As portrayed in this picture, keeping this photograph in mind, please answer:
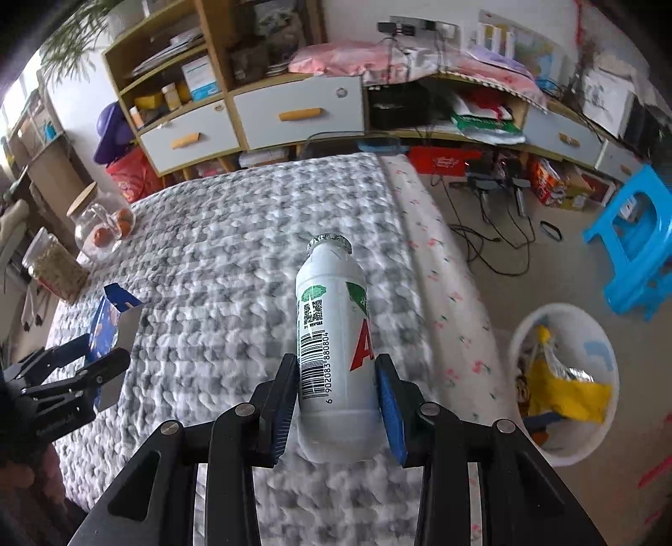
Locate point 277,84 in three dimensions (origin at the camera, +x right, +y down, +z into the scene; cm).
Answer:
(-16.4, -58.1, 52.4)

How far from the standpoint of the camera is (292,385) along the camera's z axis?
0.097m

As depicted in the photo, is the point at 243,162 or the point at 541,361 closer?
the point at 541,361

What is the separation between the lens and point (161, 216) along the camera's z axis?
36.4 cm

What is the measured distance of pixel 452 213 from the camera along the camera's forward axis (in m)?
0.729

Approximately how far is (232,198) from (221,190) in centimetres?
4.3

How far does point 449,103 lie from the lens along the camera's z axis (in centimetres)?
65.1

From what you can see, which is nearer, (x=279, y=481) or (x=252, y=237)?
(x=279, y=481)

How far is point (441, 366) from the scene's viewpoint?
0.211m

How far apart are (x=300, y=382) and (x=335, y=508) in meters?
0.139

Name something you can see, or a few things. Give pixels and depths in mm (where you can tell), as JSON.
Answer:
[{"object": "white trash bin", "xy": [563, 378]}, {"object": "blue box", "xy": [111, 319]}, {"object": "blue stool", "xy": [638, 235]}, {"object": "white plastic drink bottle", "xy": [332, 336], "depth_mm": 106}]

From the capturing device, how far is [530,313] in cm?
54.0

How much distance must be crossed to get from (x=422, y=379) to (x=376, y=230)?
0.174m

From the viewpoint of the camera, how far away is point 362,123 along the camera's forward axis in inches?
24.95

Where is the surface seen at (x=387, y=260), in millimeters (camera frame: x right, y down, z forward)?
(53, -37, 268)

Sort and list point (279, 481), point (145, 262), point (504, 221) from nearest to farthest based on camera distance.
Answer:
point (279, 481), point (145, 262), point (504, 221)

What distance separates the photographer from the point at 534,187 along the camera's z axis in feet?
2.491

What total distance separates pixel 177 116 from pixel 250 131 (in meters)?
0.270
